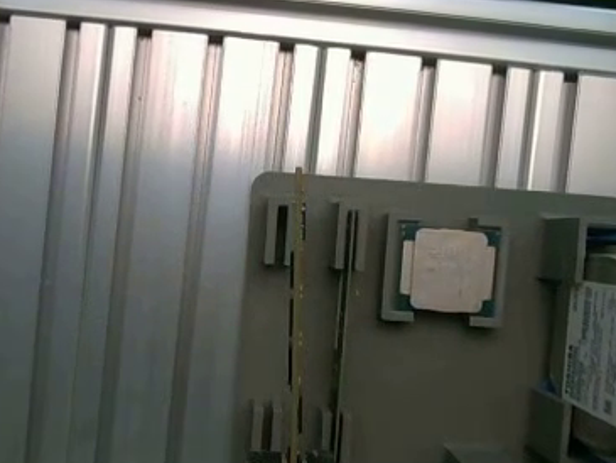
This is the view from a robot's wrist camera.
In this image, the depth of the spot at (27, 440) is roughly 0.353 meters.
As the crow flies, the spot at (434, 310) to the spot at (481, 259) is 0.036 meters.
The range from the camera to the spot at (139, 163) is 0.362 meters.
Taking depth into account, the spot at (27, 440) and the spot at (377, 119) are 0.264 meters apart.
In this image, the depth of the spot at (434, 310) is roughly 0.358 meters.
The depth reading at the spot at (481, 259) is 0.361 meters.
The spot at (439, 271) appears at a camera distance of 0.358 meters.
